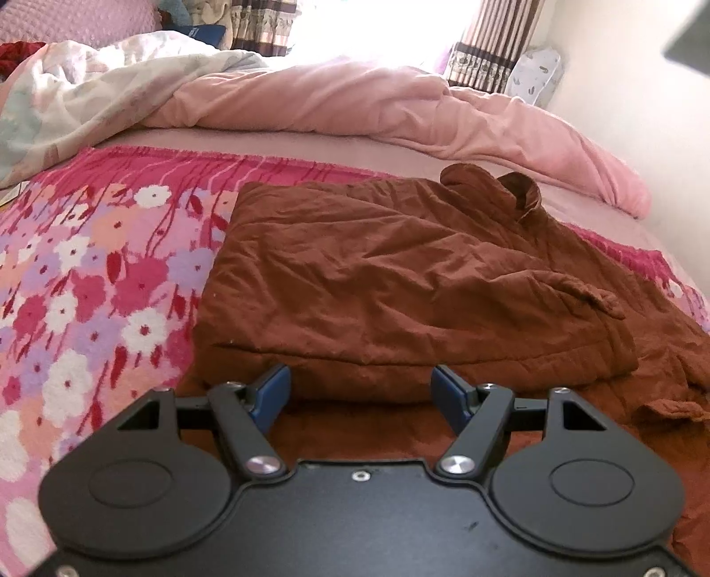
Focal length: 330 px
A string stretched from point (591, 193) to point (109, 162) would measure 1073 mm.
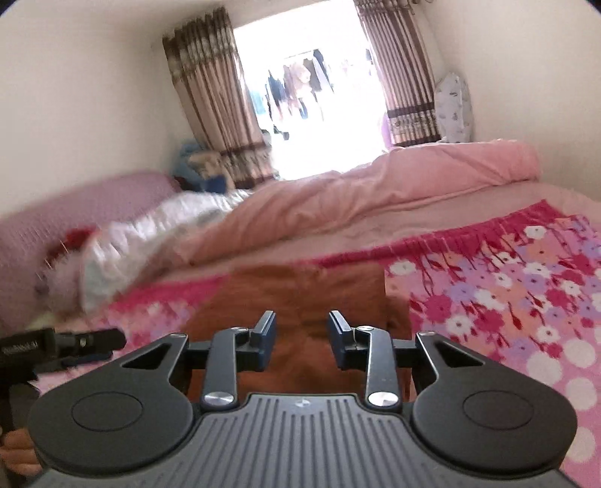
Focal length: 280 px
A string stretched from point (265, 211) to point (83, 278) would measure 735 mm.
